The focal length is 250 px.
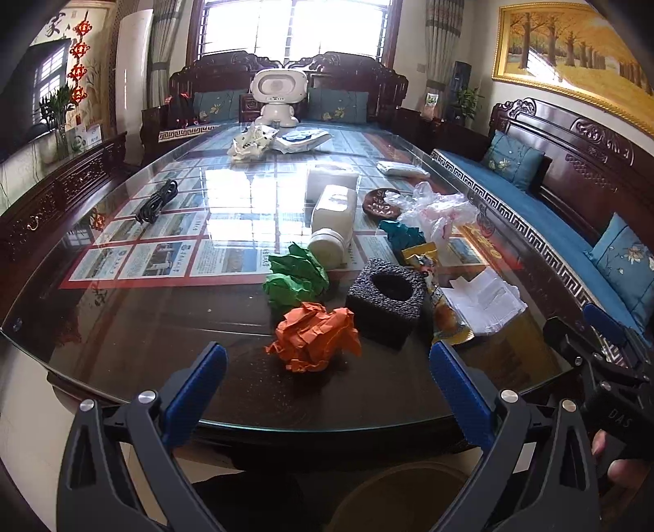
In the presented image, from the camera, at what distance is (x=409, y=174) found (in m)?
0.575

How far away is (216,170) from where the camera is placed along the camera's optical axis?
1.635ft

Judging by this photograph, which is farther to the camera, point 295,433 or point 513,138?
point 513,138

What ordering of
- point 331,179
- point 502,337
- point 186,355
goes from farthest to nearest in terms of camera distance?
1. point 331,179
2. point 502,337
3. point 186,355

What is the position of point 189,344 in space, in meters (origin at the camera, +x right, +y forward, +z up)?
(-0.119, 0.185, -0.061)

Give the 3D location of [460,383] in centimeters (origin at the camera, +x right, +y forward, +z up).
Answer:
(5.0, 7.9, -4.1)

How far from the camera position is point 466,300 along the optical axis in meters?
0.248

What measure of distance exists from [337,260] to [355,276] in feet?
0.120

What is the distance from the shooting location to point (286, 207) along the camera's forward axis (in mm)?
382

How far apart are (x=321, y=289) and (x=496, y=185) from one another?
4.509ft

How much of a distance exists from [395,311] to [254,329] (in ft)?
0.401

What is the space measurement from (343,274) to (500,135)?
189.4 centimetres

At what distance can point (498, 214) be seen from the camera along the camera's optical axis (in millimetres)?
510

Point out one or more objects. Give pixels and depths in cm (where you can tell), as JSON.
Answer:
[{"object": "black cable", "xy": [157, 201]}, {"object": "clear plastic bag", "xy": [437, 206]}, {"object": "white robot toy", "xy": [278, 95], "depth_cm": 90.9}, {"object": "glass-topped table", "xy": [143, 327]}, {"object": "tissue box", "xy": [331, 177], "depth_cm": 37.9}, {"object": "green crumpled paper", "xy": [296, 278], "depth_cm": 22.7}]

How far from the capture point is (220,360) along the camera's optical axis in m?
0.100

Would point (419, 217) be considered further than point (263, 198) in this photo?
No

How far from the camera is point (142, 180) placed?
1.476ft

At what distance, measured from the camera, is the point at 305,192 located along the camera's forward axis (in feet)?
1.411
